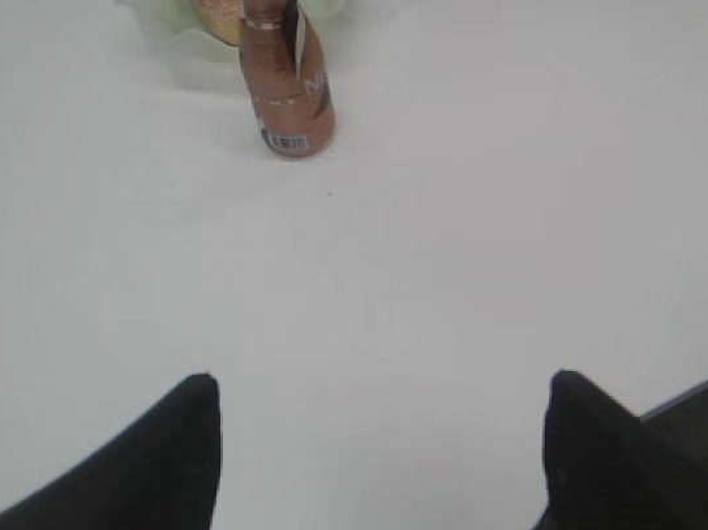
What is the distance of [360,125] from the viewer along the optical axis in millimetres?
489

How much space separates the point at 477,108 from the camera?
19.20 inches

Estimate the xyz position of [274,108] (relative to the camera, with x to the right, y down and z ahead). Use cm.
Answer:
(-5.0, -9.8, 40.3)

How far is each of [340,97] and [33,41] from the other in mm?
299

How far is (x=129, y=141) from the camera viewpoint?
1.643ft

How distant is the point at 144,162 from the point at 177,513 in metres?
0.425

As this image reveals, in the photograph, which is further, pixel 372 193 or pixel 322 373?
pixel 372 193

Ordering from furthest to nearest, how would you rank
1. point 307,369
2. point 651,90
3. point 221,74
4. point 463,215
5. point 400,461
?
point 221,74 → point 651,90 → point 463,215 → point 307,369 → point 400,461

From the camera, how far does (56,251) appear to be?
445 millimetres

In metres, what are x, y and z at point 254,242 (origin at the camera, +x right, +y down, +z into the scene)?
(-0.067, -0.015, 0.435)

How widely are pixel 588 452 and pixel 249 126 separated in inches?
17.28

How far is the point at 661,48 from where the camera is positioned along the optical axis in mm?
506

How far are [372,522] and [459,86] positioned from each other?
331 mm

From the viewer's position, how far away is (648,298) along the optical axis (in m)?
0.385

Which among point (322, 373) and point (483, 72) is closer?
point (322, 373)

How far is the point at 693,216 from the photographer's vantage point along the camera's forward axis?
16.33 inches

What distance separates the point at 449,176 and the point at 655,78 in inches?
7.29

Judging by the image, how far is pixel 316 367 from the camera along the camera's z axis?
379 mm

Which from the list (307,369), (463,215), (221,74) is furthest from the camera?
(221,74)

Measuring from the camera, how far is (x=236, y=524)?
33.3 cm

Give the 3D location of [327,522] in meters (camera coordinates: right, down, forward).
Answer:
(-0.013, 0.130, 0.330)

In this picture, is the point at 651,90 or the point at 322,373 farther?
the point at 651,90

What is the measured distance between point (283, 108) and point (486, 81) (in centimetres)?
18.6
